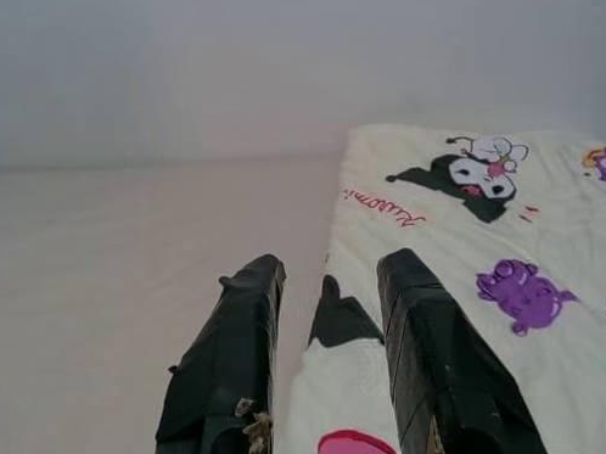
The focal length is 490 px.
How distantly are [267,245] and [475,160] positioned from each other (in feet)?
1.263

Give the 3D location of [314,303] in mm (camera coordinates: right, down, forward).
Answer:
(15, 102, 665)

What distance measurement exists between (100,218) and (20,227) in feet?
0.551

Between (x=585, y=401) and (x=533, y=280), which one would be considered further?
(x=533, y=280)

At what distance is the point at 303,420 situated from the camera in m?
0.483

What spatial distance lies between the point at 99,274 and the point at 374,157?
1.687 feet

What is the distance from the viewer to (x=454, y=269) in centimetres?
65.2

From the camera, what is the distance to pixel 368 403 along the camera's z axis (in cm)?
48.8

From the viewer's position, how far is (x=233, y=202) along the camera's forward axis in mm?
912

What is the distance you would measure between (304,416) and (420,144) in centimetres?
57.8

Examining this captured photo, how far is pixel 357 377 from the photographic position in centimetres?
51.5

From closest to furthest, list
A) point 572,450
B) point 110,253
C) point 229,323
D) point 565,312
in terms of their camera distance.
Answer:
point 229,323 < point 572,450 < point 565,312 < point 110,253

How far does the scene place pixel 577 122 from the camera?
955 millimetres

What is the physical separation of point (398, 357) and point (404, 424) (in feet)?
0.035

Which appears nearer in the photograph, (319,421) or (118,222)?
(319,421)

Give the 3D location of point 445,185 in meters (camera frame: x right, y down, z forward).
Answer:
(0.234, -0.068, 0.819)

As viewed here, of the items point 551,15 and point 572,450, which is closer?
point 572,450

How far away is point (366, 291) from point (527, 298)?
187mm

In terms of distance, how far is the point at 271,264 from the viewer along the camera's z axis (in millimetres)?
101

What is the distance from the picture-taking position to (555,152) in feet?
2.772

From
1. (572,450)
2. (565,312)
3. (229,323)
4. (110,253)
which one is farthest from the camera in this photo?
(110,253)

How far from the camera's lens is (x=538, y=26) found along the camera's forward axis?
2.892 feet

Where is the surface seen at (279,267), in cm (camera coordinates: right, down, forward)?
(-0.5, 0.8, 10.4)
